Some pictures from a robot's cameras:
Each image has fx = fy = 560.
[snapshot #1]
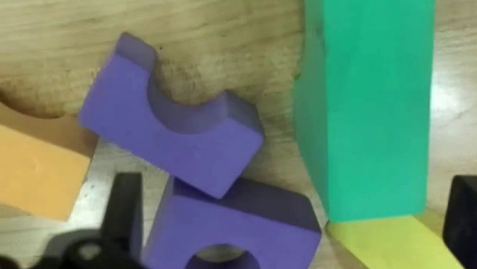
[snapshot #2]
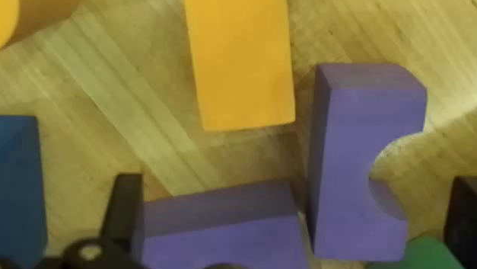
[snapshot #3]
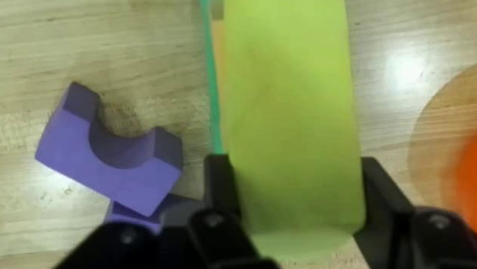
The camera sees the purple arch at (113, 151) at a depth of thirteen inches.
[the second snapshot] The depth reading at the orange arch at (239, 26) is eight inches.
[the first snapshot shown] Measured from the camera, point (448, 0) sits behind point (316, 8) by three inches.
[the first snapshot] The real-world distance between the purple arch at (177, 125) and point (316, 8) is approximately three inches.
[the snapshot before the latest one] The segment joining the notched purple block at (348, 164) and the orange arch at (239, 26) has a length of three inches.
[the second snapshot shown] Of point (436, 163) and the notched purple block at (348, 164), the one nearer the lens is the notched purple block at (348, 164).
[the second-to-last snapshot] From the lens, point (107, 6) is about ten inches away.
